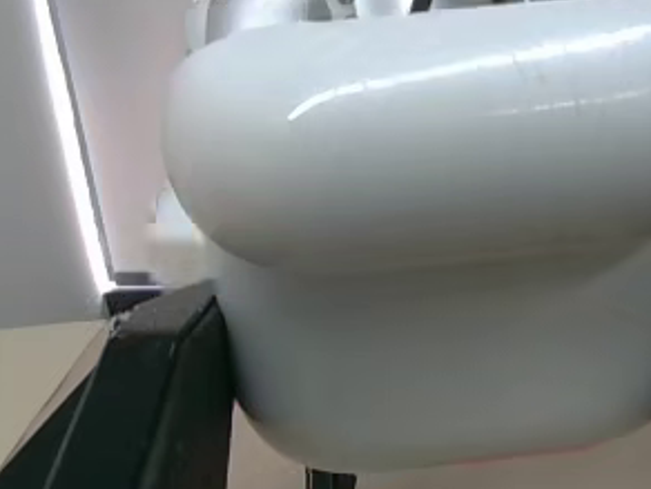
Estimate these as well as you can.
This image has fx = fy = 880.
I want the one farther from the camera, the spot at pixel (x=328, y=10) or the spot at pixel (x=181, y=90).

spot at pixel (x=328, y=10)

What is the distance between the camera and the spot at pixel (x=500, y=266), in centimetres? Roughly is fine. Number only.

8

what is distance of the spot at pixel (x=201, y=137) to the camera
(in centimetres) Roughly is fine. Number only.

8

